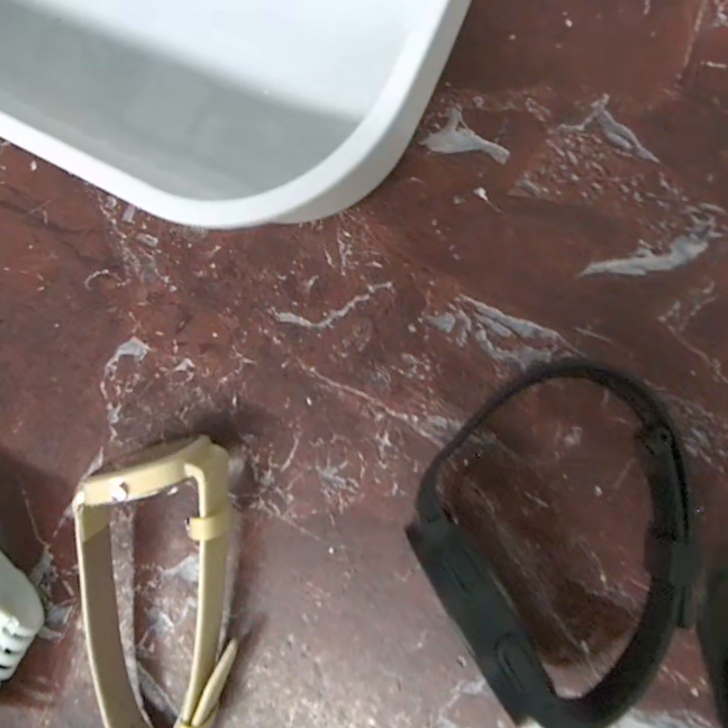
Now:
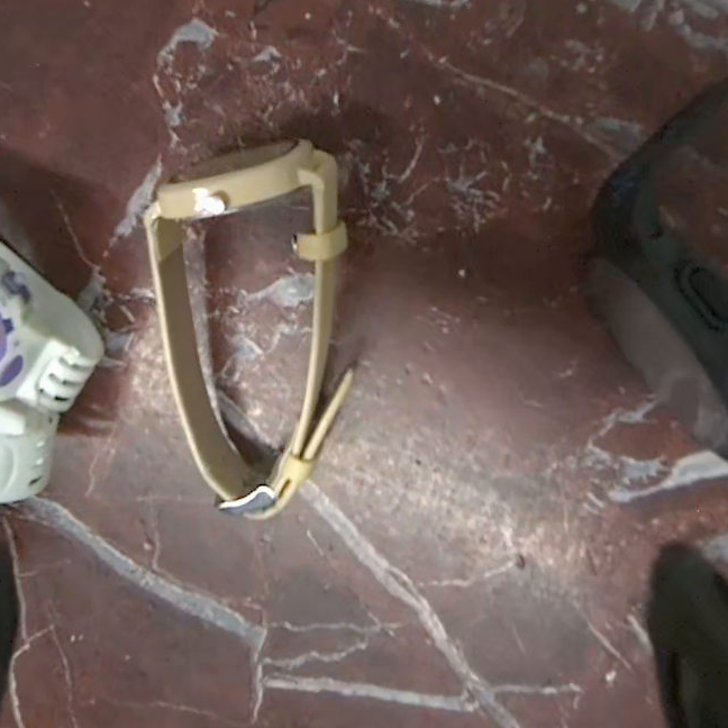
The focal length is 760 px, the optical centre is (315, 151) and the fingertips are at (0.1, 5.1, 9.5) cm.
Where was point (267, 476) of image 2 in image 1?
out of view
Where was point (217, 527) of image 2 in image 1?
out of view
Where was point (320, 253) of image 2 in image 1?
[204, 535]
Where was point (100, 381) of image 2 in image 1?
[41, 652]
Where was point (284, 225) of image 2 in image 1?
[188, 508]
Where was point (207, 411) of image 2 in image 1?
[123, 682]
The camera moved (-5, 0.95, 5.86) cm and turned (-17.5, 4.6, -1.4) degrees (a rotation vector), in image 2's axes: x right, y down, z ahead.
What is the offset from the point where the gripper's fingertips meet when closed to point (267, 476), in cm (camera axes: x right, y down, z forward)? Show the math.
Match in image 1: out of view, so can't triangulate
Estimated depth ≈ 17.9 cm
Right of the camera ≈ -1.1 cm
Down from the camera ≈ 7.2 cm
From the fingertips = (right, down, depth) - fingertips = (-1.1, 7.2, 17.9) - (0.1, 5.1, 9.5) = (-1.2, 2.1, 8.4) cm
Would closing now pinch that exact spot? no
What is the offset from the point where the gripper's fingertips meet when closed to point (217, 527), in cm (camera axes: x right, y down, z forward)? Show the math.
Match in image 1: out of view, so can't triangulate
Estimated depth ≈ 19.3 cm
Right of the camera ≈ -2.5 cm
Down from the camera ≈ 8.9 cm
From the fingertips = (right, down, depth) - fingertips = (-2.5, 8.9, 19.3) - (0.1, 5.1, 9.5) = (-2.6, 3.8, 9.8) cm
Would closing now pinch that exact spot? no
